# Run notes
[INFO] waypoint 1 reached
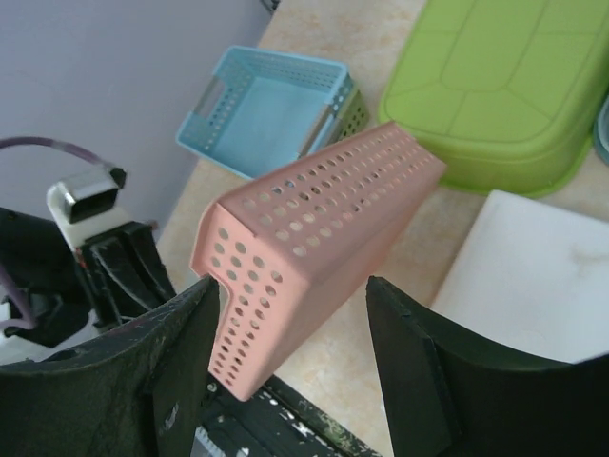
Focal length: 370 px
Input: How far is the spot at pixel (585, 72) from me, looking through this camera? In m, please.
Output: 0.391
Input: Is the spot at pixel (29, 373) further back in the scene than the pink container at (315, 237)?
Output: nope
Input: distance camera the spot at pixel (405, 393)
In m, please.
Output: 0.098
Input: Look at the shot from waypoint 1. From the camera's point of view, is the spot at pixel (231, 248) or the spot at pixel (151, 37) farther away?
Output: spot at pixel (151, 37)
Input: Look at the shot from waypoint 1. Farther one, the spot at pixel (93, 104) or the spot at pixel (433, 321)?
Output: spot at pixel (93, 104)
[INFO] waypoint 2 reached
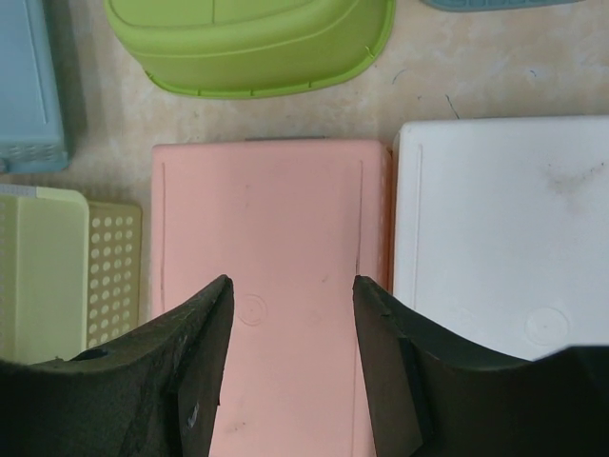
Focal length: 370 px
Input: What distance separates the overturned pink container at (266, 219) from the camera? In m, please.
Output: 0.286
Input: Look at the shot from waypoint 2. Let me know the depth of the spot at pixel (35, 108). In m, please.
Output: 0.348
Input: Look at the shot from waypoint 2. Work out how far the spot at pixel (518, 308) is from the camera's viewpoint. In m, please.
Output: 0.240
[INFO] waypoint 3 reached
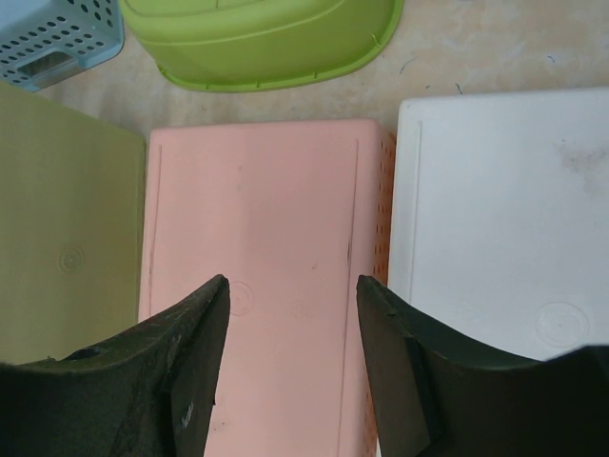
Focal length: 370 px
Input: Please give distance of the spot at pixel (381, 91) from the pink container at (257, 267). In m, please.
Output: 0.188
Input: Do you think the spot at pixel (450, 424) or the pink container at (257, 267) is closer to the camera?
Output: spot at pixel (450, 424)
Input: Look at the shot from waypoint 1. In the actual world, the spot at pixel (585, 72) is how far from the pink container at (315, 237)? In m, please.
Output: 0.366
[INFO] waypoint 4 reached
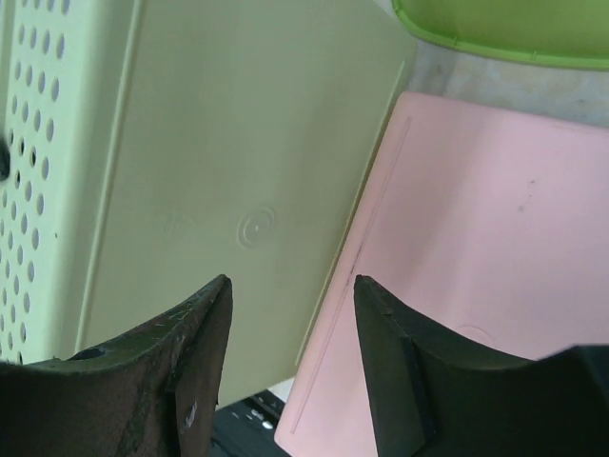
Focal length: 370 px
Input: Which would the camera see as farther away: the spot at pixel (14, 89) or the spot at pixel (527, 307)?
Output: spot at pixel (527, 307)
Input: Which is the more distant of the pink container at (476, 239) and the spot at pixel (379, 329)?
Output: pink container at (476, 239)
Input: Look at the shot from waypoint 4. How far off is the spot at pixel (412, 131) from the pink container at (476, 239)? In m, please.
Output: 0.076
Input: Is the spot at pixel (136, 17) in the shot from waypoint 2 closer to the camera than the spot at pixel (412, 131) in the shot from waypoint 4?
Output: nope
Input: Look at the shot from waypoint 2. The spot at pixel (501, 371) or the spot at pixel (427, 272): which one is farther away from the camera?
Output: spot at pixel (427, 272)
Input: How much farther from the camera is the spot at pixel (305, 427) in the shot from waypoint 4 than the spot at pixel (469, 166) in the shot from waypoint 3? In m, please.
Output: 0.038
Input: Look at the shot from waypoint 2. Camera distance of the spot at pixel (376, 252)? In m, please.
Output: 0.267
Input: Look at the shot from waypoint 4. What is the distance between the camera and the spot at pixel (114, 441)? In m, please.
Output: 0.059
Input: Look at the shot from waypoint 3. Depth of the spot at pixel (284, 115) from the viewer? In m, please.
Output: 0.359
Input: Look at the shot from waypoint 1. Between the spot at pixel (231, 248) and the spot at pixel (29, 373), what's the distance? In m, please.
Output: 0.206
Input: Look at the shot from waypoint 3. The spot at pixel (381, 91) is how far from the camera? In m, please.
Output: 0.326
